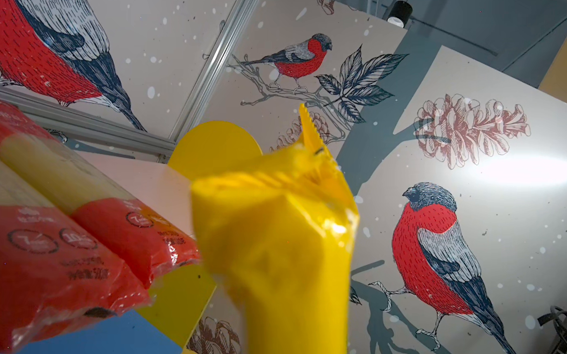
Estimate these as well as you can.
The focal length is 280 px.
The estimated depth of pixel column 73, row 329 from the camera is 6 in.
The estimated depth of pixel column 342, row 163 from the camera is 27 in.
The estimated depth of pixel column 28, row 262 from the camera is 5 in.
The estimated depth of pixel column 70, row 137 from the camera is 21 in.
